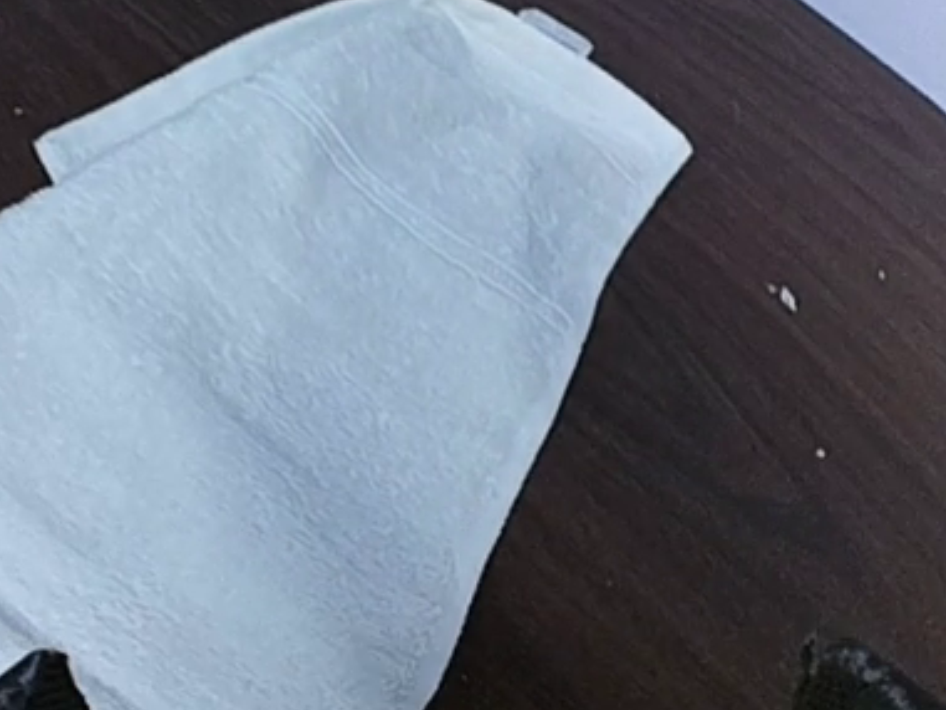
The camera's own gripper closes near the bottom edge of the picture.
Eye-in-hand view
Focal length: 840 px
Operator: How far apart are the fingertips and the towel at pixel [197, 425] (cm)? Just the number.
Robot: 11.6
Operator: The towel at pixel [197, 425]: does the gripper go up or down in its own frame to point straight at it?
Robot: down
